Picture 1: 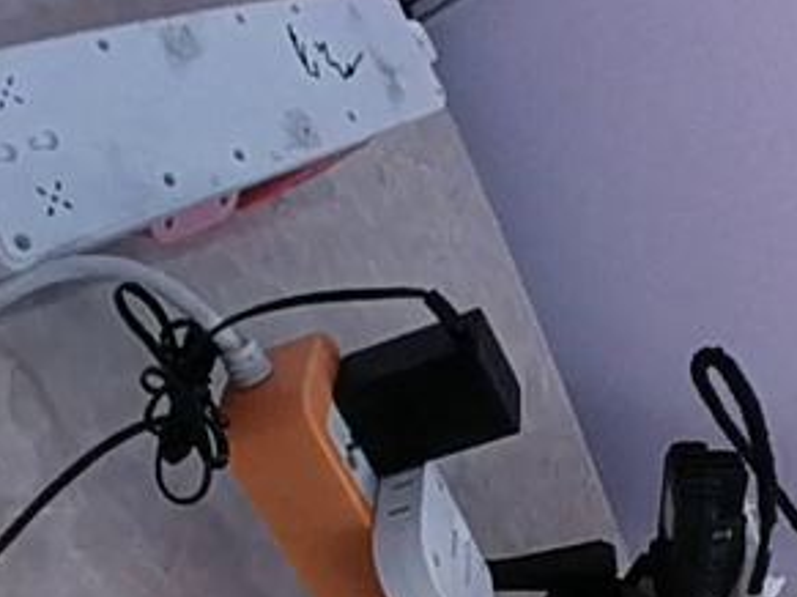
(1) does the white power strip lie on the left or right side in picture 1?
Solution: left
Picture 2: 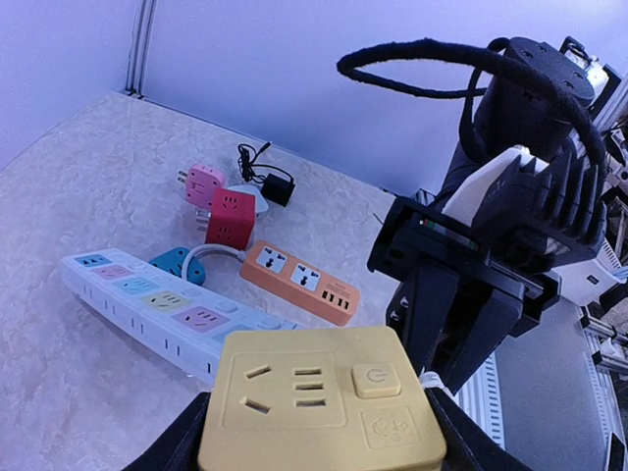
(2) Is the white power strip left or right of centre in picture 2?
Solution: left
